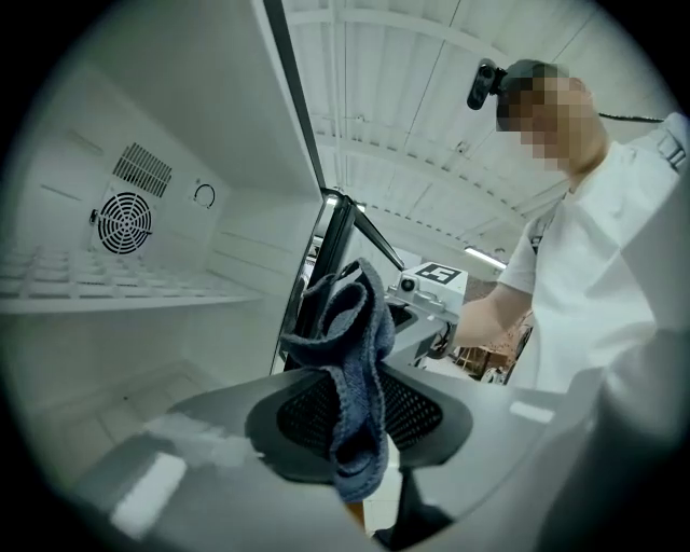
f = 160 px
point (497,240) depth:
2552 mm
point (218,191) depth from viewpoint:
241 mm
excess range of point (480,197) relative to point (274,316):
1464 mm
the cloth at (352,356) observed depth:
97 mm
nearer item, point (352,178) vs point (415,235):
point (352,178)
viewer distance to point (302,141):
144 mm
